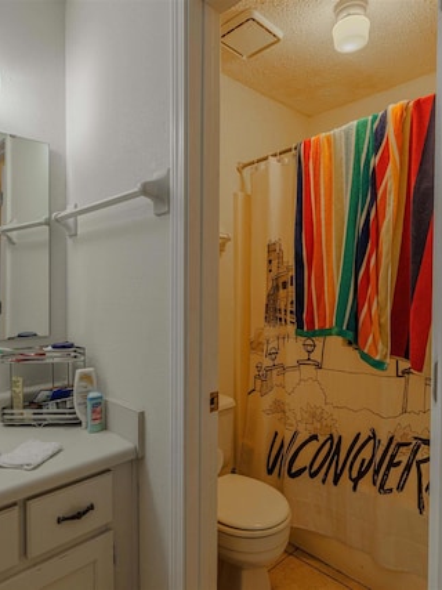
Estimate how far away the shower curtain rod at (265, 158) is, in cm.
201.0
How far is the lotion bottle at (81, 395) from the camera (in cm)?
135.8
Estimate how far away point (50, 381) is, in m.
1.381
